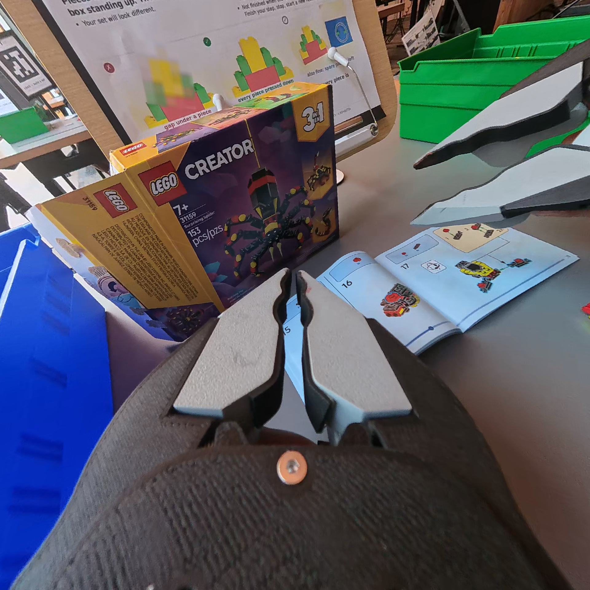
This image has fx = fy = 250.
Is the green bin seen at 463,86 less than 20 inches from the camera?
Answer: Yes.
Out of the blue bin seen at 48,367 and the open instruction booklet seen at 447,281, which is closer in?
Answer: That's the blue bin.
How far from the camera would you say pixel 201,275 is? Give it in inches.
Answer: About 8 inches.
What's the range from the camera to the printed sheet seen at 223,48? Give it in inches.
Answer: I'd say 9 inches.
Who's farther from the camera here, pixel 131,280 or pixel 446,471?
Answer: Looks like pixel 131,280.
